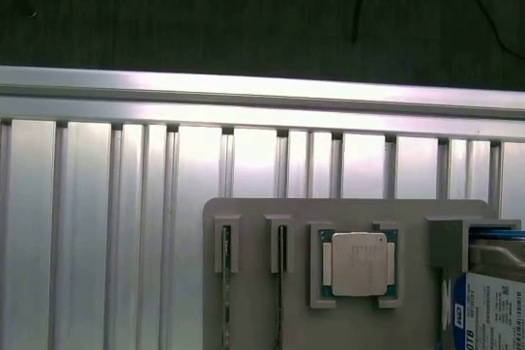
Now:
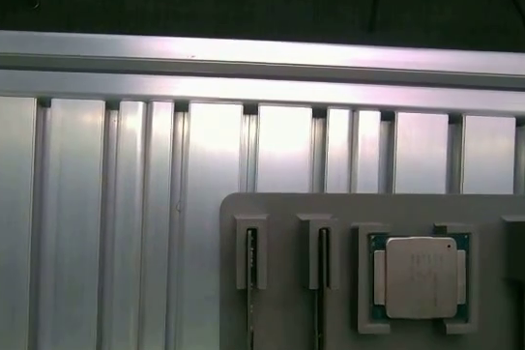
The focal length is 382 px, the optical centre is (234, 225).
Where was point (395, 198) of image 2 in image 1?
[340, 202]
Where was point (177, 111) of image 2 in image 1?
[169, 132]
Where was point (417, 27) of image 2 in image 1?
[397, 37]
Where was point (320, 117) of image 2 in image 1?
[284, 136]
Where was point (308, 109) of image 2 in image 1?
[274, 131]
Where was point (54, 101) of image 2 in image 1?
[70, 123]
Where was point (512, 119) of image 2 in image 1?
[435, 139]
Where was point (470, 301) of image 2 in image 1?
[398, 282]
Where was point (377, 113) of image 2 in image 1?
[329, 134]
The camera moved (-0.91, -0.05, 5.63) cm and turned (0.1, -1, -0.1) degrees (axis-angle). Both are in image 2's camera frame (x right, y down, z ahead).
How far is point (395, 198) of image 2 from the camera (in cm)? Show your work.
Match in image 1: (340, 202)
Lens distortion: small
Without the rotation = (340, 202) rotated by (-0.1, 1, 0.1) degrees = (347, 203)
Shift in x = 347 - 395 = -48 px
Pixels from centre = 347 - 234 = 113 px
Depth = (focal length * move right - pixels from centre * move ahead) / shift = (382 * (-0.91) - 113 * 5.63) / (-48) = (-347.62 - 636.19) / (-48) = -983.81 / (-48) = 20.5 cm
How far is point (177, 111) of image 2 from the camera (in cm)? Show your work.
Match in image 1: (169, 132)
Lens distortion: small
Without the rotation = (169, 132) rotated by (-0.1, 1, 0.1) degrees = (176, 133)
Shift in y = 133 - 111 = 22 px
Pixels from centre = 133 - 225 = -92 px
Depth = (focal length * move down - pixels from centre * move ahead) / shift = (382 * (-0.05) - (-92) * 5.63) / 22 = (-19.1 - (-517.96)) / 22 = 498.86 / 22 = 22.7 cm
